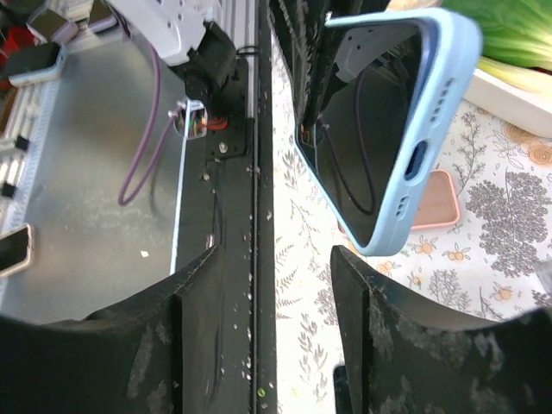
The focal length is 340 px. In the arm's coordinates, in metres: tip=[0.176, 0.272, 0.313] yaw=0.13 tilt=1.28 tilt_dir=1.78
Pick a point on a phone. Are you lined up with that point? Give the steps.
Phone: at (361, 128)
Where the gripper would land if it went straight down: (341, 317)
Gap right in the image ≈ 0.042 m
Gap up in the image ≈ 0.038 m
Image right, in the arm's axes = (cos(yaw), sin(yaw)) = (cos(0.13), sin(0.13)) = (0.992, 0.130)
Image up, in the arm's axes = (-sin(yaw), cos(yaw)) = (-0.130, 0.992)
Move = gap right × image right + gap up × image up = 0.042 × (0.992, 0.130) + 0.038 × (-0.130, 0.992) = (0.037, 0.043) m
Target = tip + move = (0.176, 0.272) + (0.037, 0.043) = (0.213, 0.315) m
Length of the move = √(0.037² + 0.043²) = 0.057 m
Lined up (within 0.02 m)? 0.057 ≥ 0.02, so no
